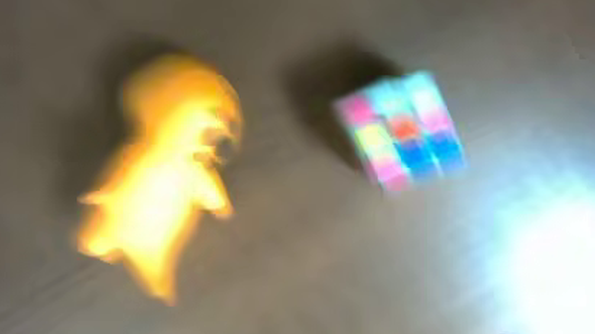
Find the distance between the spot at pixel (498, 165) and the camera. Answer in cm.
34.9
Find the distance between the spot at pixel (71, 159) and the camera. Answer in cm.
34.1
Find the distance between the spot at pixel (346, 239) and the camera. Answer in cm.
35.7
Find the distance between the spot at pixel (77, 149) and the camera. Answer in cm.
34.0
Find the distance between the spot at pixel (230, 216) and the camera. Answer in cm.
35.1
